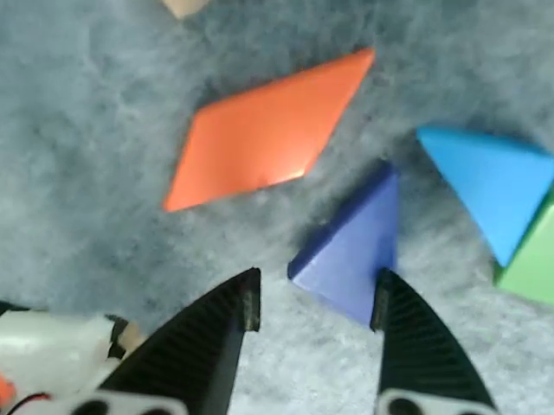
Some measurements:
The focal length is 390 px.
How far is the light blue triangle located at (489, 177) from where the picture was taken? Tell me briefly.
=> 3.9 inches, roughly.
hey which is further back, point (153, 104) or point (93, 258)
Tell me briefly.
=> That would be point (93, 258).
How far do you reckon the light blue triangle located at (489, 177) is from the orange parallelogram located at (264, 131)? Tell me briefly.
=> I get 2.3 inches.
